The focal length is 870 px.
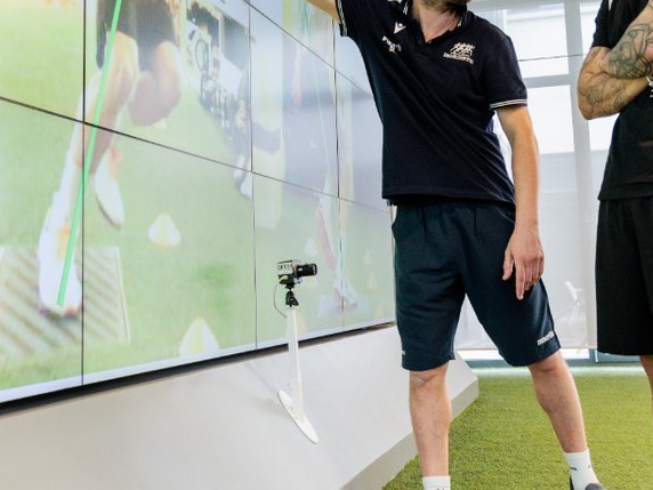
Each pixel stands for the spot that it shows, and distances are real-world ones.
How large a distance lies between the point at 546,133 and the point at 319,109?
157 inches

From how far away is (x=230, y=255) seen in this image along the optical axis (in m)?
2.38

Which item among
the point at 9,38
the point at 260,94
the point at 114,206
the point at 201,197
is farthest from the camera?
the point at 260,94

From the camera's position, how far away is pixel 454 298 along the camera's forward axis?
79.4 inches

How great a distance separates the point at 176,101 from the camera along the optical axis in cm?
209

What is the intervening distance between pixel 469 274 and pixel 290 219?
1064mm

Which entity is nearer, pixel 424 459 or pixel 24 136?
pixel 24 136

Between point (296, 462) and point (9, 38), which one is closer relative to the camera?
point (9, 38)

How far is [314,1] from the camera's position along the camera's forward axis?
202cm

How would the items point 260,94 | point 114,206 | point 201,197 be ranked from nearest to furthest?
1. point 114,206
2. point 201,197
3. point 260,94

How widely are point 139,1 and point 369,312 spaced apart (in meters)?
2.27

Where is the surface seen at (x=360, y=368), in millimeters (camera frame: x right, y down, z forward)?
(120, 427, 3096)

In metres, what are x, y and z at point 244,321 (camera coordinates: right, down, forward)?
(-0.23, 0.21, 2.45)

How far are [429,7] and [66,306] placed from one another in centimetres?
106

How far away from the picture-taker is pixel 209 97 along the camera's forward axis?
7.50ft

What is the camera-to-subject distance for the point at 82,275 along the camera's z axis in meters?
1.68

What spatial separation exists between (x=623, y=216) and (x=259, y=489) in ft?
2.99

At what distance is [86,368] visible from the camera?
1.69 meters

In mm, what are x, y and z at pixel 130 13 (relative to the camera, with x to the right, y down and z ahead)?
(-433, -513, 1898)

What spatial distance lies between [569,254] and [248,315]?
15.8 ft

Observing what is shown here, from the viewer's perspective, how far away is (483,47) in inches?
76.9

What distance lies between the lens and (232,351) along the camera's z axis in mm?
2363

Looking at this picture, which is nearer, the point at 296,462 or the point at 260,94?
the point at 296,462
